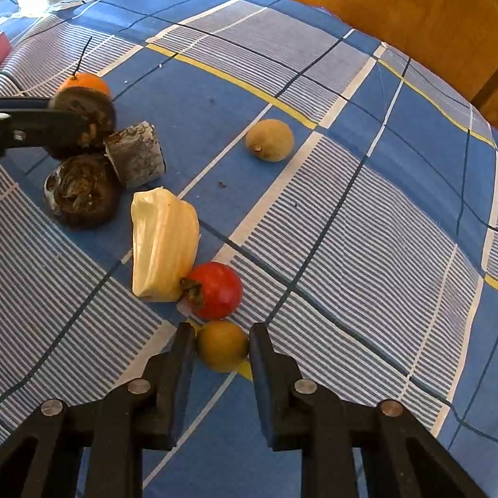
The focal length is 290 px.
Prompt: how wide the small yellow fruit at pixel (x=220, y=340) is? Report lengths in m. No need to be exact.
Response: I'd estimate 0.02 m.

Prompt: closer one? the small yellow fruit at pixel (x=220, y=340) / the small tan round fruit at pixel (x=270, y=141)
Response: Looks like the small yellow fruit.

